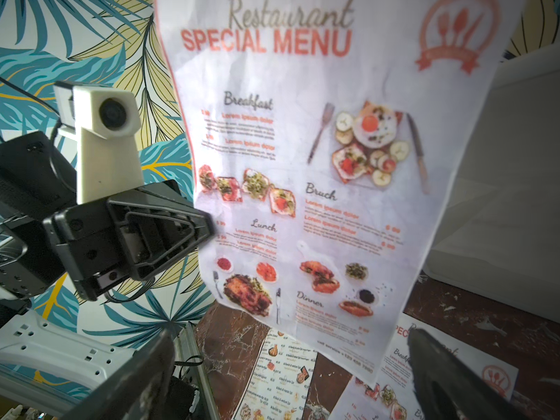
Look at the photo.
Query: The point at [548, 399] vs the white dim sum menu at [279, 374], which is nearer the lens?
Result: The point at [548, 399].
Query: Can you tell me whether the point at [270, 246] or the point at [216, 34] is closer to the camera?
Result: The point at [216, 34].
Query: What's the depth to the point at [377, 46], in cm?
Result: 8.0 centimetres.
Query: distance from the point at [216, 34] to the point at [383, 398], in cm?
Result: 34.7 centimetres.
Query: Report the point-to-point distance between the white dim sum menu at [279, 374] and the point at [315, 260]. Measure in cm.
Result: 34.2 centimetres.
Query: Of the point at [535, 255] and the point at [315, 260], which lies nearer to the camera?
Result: The point at [315, 260].
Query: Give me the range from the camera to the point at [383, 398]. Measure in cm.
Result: 26.4 centimetres.
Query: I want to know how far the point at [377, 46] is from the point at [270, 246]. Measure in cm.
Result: 10.7 centimetres.
